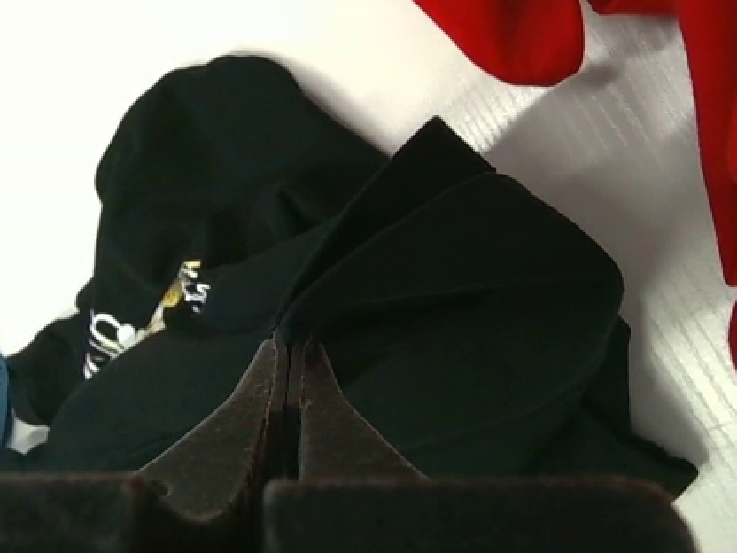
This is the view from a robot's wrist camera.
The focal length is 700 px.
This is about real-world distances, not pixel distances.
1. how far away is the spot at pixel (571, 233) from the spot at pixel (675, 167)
Close to 41 mm.
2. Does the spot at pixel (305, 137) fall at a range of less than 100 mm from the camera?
No
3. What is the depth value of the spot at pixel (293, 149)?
Estimated at 282 mm.
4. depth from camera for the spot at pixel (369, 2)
Close to 255 mm.
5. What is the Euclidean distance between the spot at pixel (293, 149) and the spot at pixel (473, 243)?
Looks like 127 mm.
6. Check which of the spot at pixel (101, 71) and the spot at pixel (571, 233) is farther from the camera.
The spot at pixel (101, 71) is more distant.
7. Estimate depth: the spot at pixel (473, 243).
Somewhere near 177 mm.
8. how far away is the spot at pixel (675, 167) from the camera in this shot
The camera is 211 mm from the spot at pixel (675, 167).
